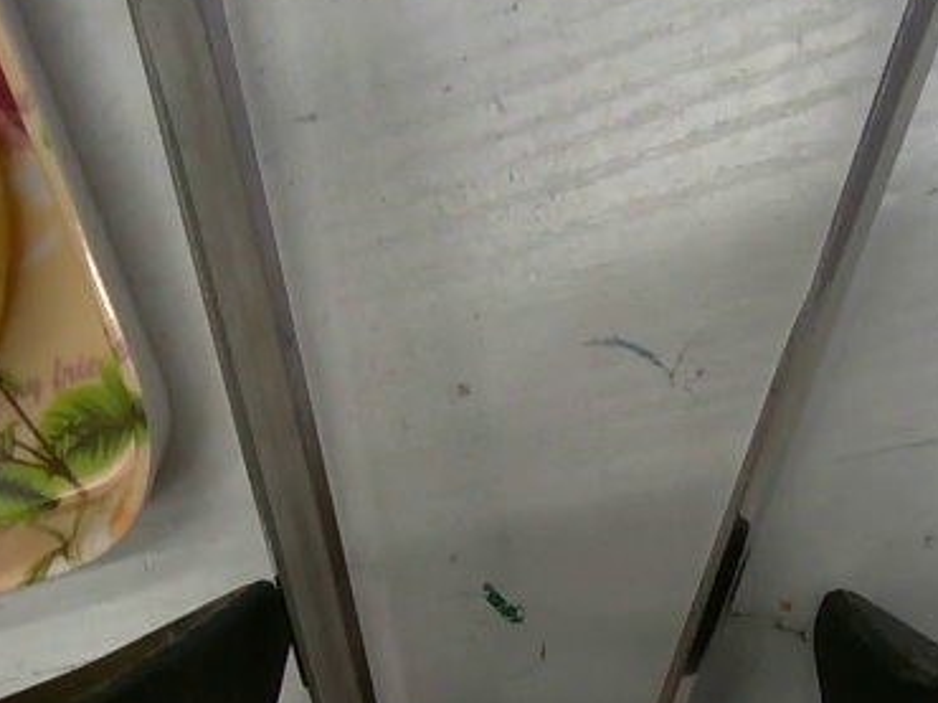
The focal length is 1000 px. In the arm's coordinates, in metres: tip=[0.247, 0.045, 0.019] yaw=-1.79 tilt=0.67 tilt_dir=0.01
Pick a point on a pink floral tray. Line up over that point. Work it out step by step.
Pink floral tray: at (11, 488)
Spot straight below the gripper: (558, 597)
Offset right in the image ≈ -0.092 m
Offset up in the image ≈ 0.014 m
Image right, in the arm's axes = (cos(yaw), sin(yaw)) = (cos(-1.79), sin(-1.79)) = (-0.217, -0.976)
Image up, in the arm's axes = (-sin(yaw), cos(yaw)) = (0.976, -0.217)
Move = offset right × image right + offset up × image up = -0.092 × (-0.217, -0.976) + 0.014 × (0.976, -0.217) = (0.034, 0.087) m
Goal = tip + move = (0.247, 0.045) + (0.034, 0.087) = (0.281, 0.132) m
Distance to move = √(0.034² + 0.087²) = 0.093 m
Lined up already (within 0.02 m)? 0.093 ≥ 0.02, so no
